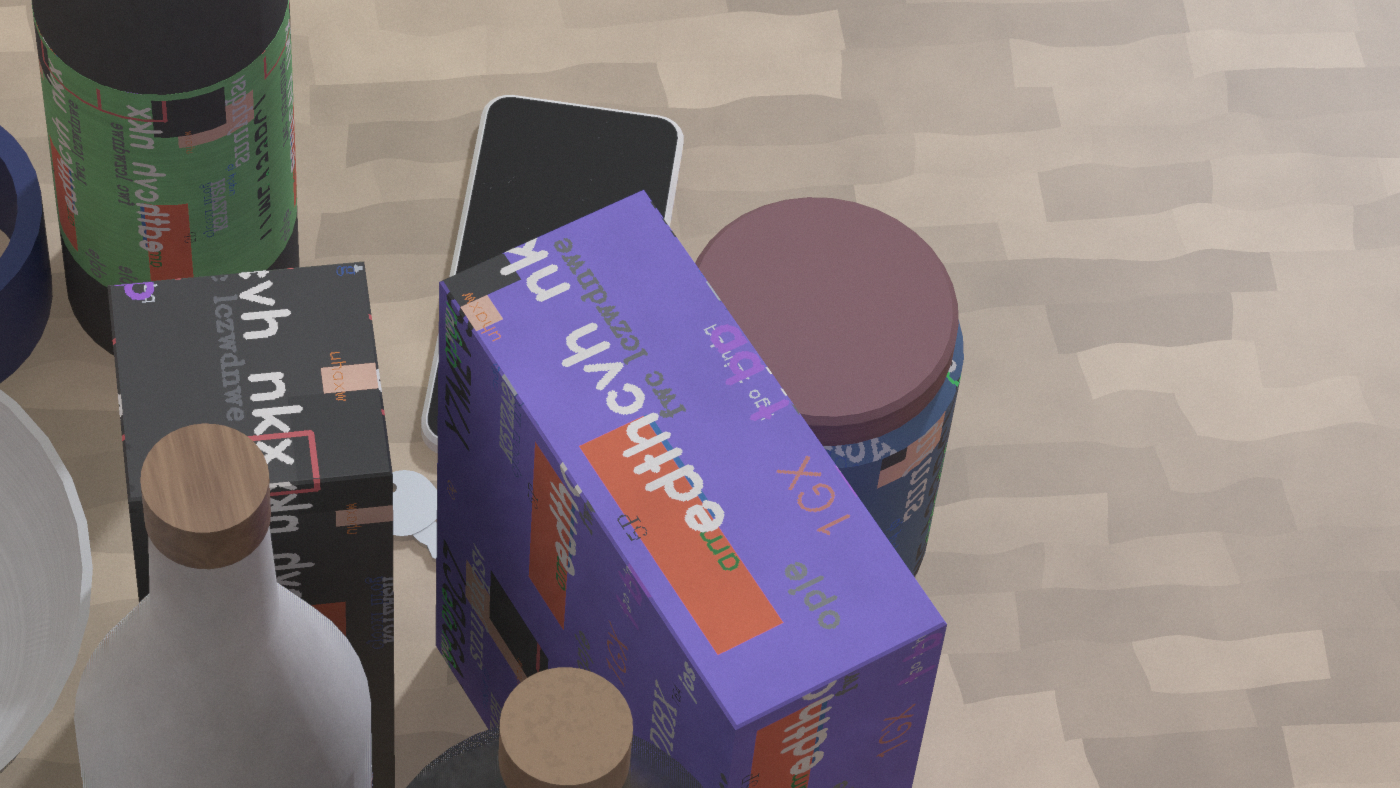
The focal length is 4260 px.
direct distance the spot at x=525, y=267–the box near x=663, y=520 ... 0.09 meters.
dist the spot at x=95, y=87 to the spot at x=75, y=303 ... 0.14 meters.
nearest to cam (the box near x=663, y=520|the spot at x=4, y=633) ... The box near x=663, y=520.
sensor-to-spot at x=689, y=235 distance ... 1.41 meters.
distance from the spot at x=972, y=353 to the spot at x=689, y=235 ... 0.10 meters.
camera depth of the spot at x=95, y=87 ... 1.25 meters.
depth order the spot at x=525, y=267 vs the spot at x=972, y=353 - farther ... The spot at x=972, y=353.
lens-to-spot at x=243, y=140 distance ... 1.28 meters.
